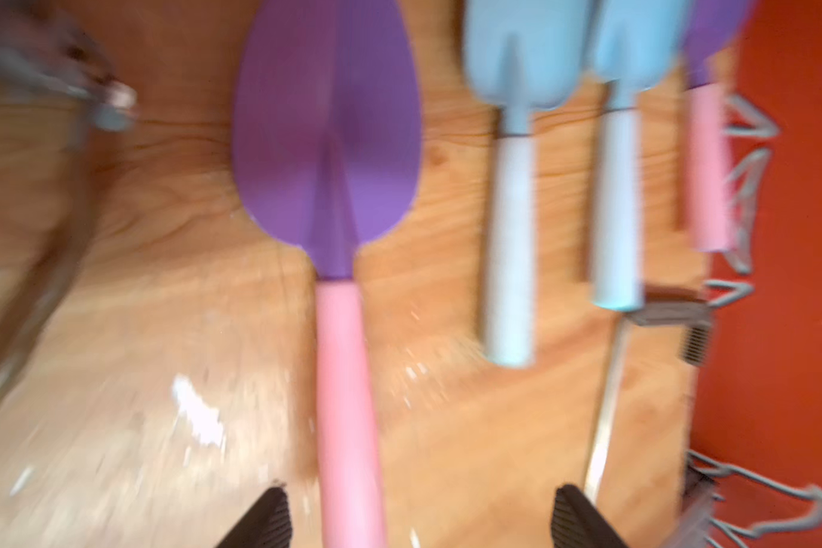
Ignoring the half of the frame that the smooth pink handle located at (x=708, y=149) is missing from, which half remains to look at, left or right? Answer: right
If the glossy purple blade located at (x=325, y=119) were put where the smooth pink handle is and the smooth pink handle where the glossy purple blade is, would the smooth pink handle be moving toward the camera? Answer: yes
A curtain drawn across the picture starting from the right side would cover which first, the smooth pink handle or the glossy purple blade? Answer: the smooth pink handle
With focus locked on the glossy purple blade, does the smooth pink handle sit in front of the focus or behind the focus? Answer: behind the focus
